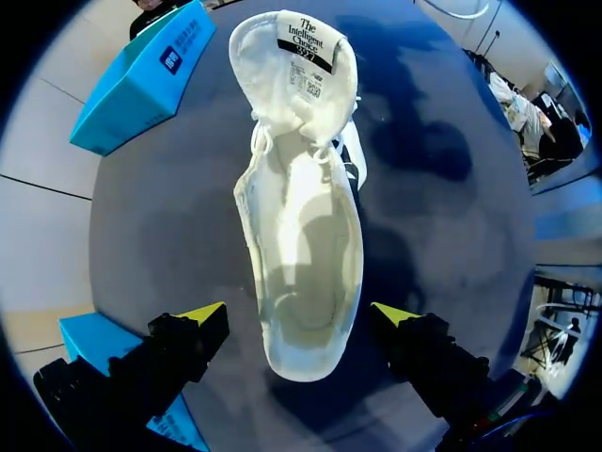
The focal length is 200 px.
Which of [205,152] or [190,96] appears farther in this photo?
[190,96]

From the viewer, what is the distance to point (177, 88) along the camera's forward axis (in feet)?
0.820

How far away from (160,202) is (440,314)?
41.7 centimetres

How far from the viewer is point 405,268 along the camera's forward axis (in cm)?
19.4

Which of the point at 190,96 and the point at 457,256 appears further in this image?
the point at 190,96

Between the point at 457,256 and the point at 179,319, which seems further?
the point at 457,256

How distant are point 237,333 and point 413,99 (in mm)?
400

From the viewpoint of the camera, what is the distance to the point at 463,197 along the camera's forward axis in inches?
7.38

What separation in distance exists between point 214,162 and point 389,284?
263 millimetres

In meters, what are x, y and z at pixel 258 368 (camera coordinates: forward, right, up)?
(0.207, -0.053, -0.177)

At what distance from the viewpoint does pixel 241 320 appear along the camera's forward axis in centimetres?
21.6

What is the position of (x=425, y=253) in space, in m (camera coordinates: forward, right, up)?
(0.191, 0.143, -0.026)

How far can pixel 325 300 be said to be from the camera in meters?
0.198

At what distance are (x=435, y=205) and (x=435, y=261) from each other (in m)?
0.065

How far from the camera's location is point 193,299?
8.96 inches

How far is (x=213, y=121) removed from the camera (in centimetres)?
24.8

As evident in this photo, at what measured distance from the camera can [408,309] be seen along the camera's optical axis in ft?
0.618

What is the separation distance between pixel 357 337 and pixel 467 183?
240 mm

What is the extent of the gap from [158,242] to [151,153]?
16.6 cm

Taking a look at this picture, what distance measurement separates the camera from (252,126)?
236mm

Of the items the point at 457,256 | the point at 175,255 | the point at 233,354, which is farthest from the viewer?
the point at 175,255

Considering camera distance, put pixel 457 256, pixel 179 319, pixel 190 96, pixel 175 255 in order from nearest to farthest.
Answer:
pixel 179 319 → pixel 457 256 → pixel 175 255 → pixel 190 96

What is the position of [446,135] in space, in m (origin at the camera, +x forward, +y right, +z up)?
(0.196, 0.204, 0.132)
